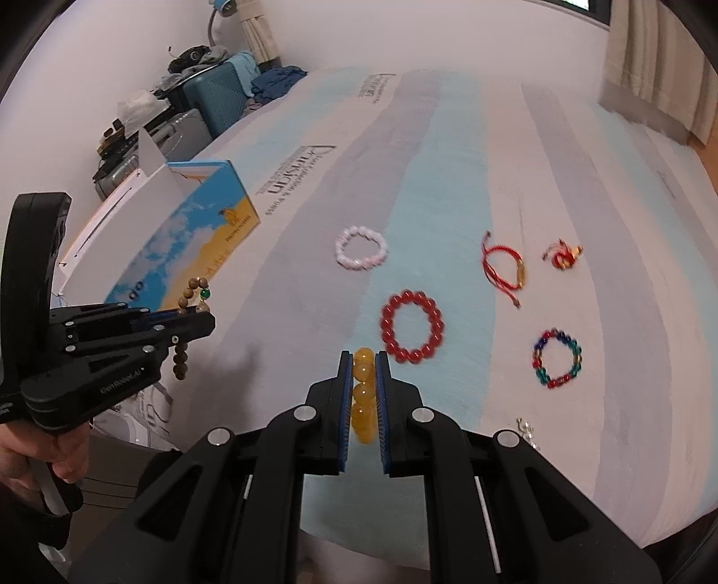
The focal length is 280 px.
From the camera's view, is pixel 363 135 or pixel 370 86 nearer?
pixel 363 135

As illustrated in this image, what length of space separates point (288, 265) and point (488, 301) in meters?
0.249

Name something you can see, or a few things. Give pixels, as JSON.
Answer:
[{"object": "yellow bead bracelet", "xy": [365, 391]}]

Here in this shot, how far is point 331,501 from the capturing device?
0.196 metres

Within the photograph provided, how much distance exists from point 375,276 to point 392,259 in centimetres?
3.3

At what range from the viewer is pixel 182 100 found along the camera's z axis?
695 mm

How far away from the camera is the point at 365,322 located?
292mm

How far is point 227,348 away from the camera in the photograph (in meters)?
0.289

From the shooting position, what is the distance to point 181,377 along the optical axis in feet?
0.527

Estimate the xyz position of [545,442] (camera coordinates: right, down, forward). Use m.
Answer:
(0.170, 0.142, 0.194)

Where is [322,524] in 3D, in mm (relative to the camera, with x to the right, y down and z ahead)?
(-40, 211, 184)

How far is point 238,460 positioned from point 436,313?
0.248 meters

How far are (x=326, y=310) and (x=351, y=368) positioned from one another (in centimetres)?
20.0

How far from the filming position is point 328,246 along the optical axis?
0.360 meters

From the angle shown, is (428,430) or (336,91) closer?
(428,430)

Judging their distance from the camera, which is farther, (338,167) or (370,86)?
(370,86)

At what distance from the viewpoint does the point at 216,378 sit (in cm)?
26.8

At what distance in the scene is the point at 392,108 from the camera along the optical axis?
26.18 inches
